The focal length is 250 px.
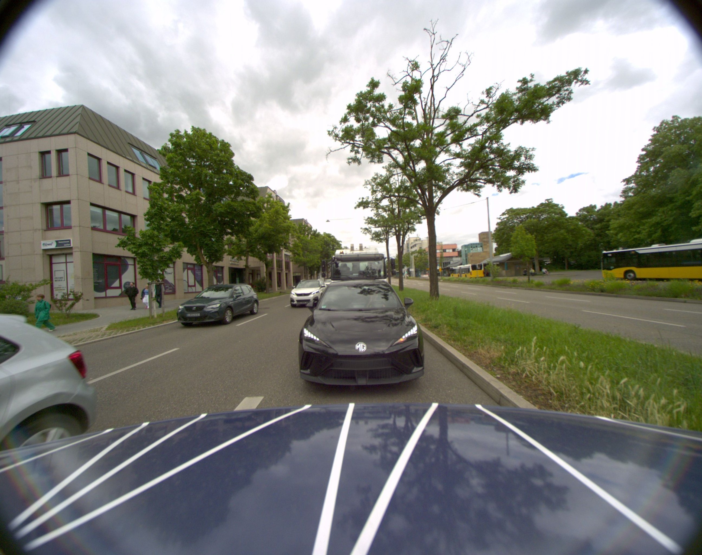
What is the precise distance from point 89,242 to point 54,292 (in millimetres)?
4000

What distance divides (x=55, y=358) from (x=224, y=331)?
22.7 feet

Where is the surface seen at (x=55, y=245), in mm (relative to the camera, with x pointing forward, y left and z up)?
(15506, 18641, 2167)

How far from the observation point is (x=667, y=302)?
11631 millimetres

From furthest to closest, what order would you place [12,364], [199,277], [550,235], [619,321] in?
[550,235]
[199,277]
[619,321]
[12,364]

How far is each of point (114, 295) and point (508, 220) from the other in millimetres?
53533

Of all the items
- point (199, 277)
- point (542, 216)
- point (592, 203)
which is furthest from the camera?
point (592, 203)

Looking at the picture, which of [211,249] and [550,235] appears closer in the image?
[211,249]

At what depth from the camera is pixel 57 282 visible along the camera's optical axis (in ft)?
52.4

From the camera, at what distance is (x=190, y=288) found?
24.8 m

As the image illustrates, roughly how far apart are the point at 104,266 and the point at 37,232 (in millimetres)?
3774

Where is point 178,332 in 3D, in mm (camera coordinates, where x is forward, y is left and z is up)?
(8868, 6245, -1864)

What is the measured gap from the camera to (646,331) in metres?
6.45

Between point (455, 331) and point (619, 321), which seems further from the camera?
point (619, 321)

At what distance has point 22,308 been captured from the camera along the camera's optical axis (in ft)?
36.7

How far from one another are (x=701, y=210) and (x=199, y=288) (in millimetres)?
43129

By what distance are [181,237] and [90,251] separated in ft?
19.8

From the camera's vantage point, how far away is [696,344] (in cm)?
520

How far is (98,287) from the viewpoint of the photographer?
652 inches

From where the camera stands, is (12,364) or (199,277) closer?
(12,364)

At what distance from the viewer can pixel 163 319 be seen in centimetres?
1144

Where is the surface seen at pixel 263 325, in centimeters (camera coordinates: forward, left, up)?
(961, 345, -175)

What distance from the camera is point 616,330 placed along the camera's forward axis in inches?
263
